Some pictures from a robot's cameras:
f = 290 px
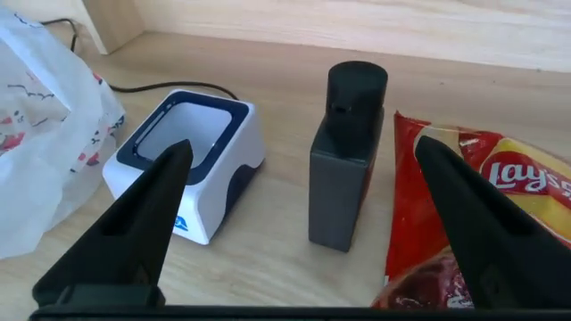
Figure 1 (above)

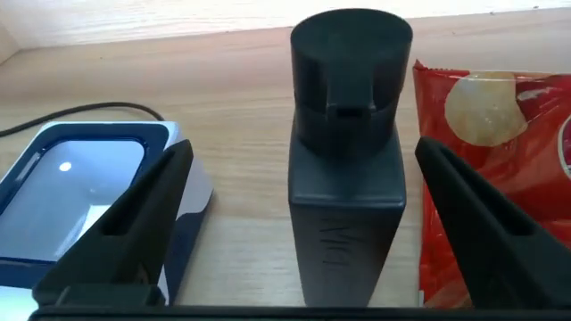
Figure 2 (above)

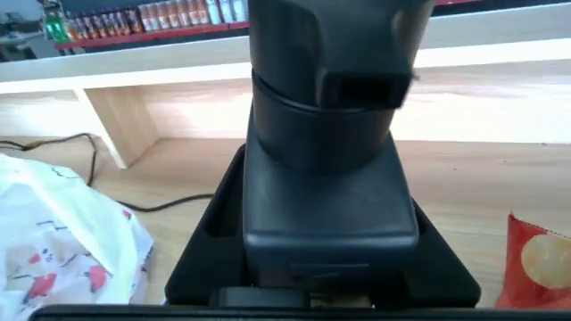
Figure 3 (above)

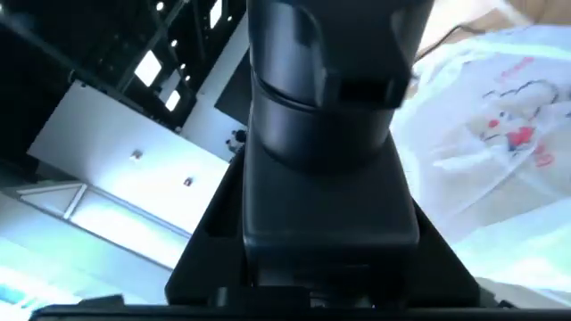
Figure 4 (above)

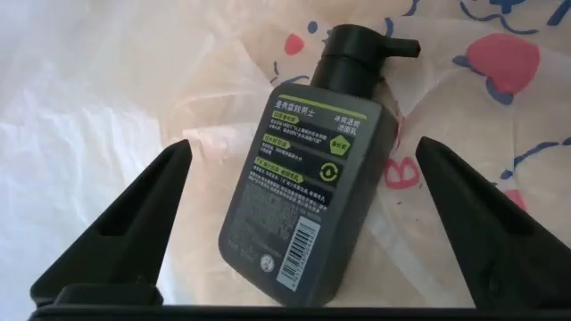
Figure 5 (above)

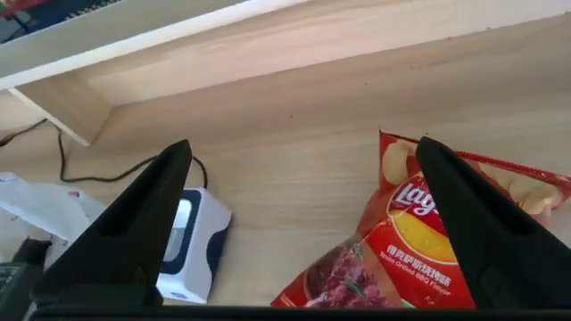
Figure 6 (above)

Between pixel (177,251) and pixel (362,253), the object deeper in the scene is pixel (177,251).
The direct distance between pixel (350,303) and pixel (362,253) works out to 0.04 m.
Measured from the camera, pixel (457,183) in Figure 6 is 0.09 m away.
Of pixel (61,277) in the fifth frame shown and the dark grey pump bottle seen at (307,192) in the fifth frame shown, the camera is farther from the dark grey pump bottle seen at (307,192) in the fifth frame shown.
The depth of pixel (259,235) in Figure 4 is 0.07 m.
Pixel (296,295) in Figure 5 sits 0.13 m from the camera.
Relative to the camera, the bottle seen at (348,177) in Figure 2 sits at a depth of 0.09 m.
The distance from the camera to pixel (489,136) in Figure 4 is 0.37 m.
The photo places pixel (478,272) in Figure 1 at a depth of 0.08 m.
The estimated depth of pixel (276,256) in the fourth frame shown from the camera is 0.07 m.
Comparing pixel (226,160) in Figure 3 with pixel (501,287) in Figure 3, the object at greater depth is pixel (226,160) in Figure 3.
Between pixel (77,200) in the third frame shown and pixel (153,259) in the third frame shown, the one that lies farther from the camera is pixel (153,259) in the third frame shown.
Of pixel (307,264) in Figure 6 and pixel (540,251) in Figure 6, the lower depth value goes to pixel (540,251) in Figure 6.
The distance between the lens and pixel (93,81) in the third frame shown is 0.39 m.
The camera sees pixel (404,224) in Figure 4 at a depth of 0.07 m.
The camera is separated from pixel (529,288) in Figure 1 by 0.06 m.
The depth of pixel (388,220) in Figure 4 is 0.07 m.
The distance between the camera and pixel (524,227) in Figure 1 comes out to 0.08 m.
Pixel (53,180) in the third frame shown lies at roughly 0.28 m from the camera.
